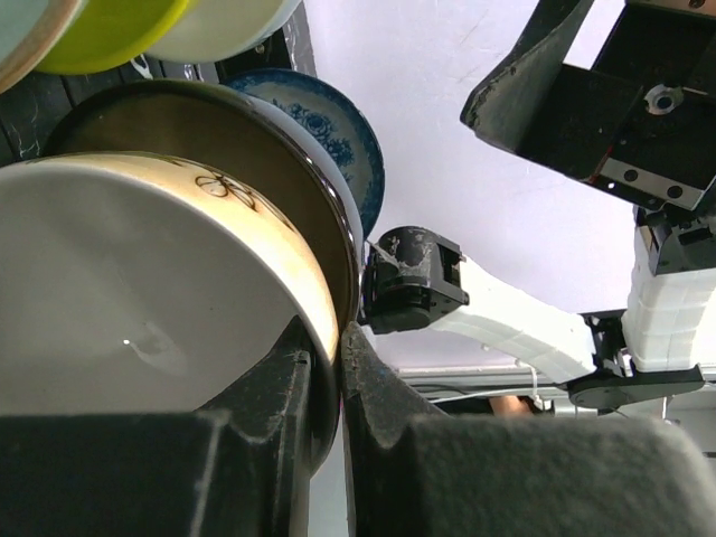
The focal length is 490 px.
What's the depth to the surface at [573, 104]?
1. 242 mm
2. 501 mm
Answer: 1.
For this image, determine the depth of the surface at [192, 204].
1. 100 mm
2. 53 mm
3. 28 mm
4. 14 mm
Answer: 1.
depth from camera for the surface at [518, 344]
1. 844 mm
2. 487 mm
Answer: 2.
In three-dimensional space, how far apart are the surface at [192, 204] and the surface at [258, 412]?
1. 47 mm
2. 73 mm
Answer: 1.
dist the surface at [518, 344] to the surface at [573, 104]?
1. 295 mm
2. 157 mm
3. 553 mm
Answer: 1.
